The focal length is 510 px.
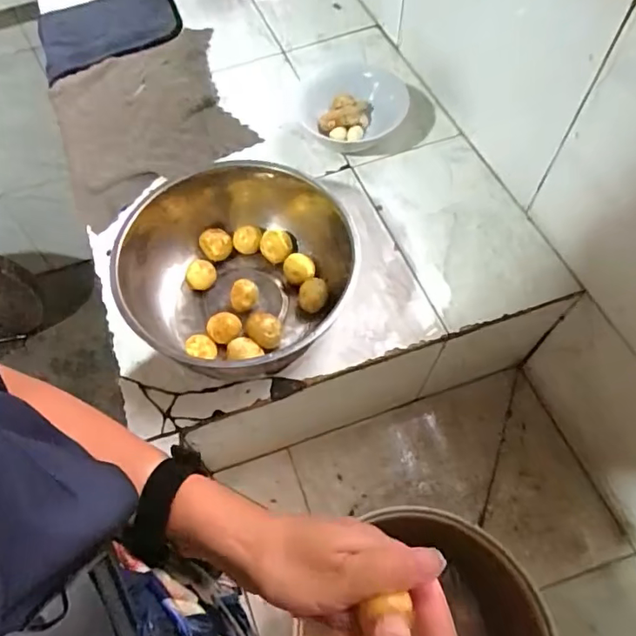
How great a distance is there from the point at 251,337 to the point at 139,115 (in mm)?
389

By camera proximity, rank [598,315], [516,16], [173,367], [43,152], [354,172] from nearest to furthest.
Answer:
[173,367] < [598,315] < [354,172] < [516,16] < [43,152]

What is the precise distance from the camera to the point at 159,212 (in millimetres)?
528

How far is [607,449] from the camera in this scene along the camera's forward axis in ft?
2.035

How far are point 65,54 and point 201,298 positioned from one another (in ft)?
1.586

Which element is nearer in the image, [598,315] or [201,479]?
[201,479]

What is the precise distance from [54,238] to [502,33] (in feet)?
3.687

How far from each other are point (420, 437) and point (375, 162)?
1.151 feet

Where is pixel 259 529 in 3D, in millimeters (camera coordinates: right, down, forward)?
(-36, 123, 292)

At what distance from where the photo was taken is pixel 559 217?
57.6cm

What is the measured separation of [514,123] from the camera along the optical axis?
846 mm

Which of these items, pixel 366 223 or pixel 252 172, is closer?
pixel 252 172

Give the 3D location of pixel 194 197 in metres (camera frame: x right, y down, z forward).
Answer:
(-0.140, -0.131, 0.549)

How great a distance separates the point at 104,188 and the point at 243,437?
34.3cm

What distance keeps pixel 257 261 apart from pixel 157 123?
0.858 feet

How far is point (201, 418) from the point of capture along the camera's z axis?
0.483m

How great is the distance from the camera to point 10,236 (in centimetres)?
123.4

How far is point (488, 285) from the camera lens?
0.560 metres

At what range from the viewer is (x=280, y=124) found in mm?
669

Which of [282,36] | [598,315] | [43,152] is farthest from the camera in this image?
[43,152]

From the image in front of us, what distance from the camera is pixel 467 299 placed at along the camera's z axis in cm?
55.4

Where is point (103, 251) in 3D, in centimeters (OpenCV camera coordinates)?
(-25.2, -7.5, 56.8)
